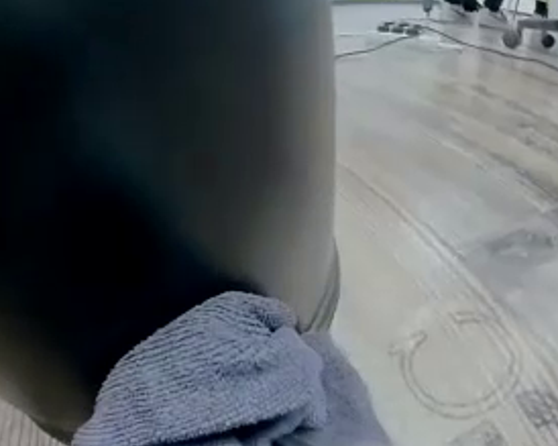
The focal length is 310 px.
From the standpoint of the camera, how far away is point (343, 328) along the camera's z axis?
0.478 feet

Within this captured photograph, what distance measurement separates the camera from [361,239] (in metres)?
0.197

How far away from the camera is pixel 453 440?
0.320 feet

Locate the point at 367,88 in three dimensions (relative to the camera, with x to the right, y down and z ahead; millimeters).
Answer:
(137, -209, 468)

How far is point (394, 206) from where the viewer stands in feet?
0.728

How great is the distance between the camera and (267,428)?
3.41 inches

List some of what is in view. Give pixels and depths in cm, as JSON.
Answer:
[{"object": "grey cloth", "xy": [220, 375], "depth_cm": 8.7}]

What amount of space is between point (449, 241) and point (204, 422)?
17.9 cm

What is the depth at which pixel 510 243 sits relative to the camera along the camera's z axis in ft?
0.601

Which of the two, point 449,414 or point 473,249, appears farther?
point 473,249

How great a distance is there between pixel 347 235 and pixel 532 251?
0.410 feet

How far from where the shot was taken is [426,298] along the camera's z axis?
0.156 metres

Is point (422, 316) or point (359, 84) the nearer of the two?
point (422, 316)

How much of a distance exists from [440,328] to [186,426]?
0.126 m

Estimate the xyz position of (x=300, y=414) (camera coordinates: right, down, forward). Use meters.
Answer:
(0.009, 0.065, 0.093)

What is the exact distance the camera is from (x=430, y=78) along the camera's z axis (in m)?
0.510

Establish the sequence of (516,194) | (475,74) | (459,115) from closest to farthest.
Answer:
(516,194), (459,115), (475,74)
